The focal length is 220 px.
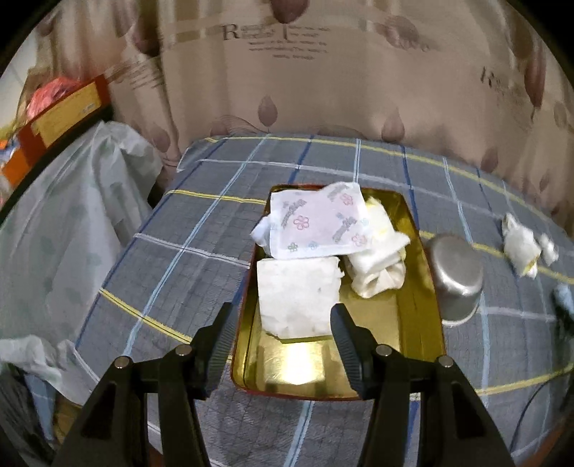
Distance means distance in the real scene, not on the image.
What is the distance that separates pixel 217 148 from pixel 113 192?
413 millimetres

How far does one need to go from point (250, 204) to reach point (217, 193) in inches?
2.79

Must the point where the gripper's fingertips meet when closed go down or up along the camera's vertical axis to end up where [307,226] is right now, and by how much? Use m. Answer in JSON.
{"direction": "up", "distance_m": 0.054}

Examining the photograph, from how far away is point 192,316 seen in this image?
220 millimetres

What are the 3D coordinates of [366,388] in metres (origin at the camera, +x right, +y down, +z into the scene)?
(0.030, 0.051, 0.063)

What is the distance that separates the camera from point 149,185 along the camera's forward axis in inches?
28.30

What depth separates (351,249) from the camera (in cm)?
19.6

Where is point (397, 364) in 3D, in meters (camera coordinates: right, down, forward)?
(0.042, 0.043, 0.065)

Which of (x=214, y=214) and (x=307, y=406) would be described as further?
(x=214, y=214)

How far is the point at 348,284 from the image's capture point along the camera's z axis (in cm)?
23.5

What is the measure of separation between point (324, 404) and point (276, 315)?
0.10 meters

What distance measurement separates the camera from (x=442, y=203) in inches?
12.23

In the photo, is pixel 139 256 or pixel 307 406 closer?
pixel 307 406

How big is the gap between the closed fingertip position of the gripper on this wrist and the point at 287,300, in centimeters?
5.3

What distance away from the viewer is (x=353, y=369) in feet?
0.25

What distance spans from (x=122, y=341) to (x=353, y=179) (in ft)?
1.38

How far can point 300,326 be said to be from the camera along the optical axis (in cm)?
18.2

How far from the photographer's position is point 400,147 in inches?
15.96

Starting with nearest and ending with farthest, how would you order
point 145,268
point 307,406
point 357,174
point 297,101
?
point 307,406 → point 145,268 → point 357,174 → point 297,101

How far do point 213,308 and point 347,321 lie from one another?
0.17 meters

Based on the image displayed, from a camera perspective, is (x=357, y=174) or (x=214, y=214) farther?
(x=357, y=174)

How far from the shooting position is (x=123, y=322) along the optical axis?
8.34 inches

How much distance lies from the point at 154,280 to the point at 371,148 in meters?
0.46

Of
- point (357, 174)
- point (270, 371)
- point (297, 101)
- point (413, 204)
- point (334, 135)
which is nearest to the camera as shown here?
point (270, 371)

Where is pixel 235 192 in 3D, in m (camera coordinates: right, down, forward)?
(-0.079, -0.091, 0.350)

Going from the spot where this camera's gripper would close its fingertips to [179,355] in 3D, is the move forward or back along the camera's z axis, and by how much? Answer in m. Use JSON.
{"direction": "back", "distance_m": 0.060}

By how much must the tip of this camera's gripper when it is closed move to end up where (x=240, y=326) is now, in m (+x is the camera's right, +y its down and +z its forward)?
(-0.034, 0.029, 0.036)
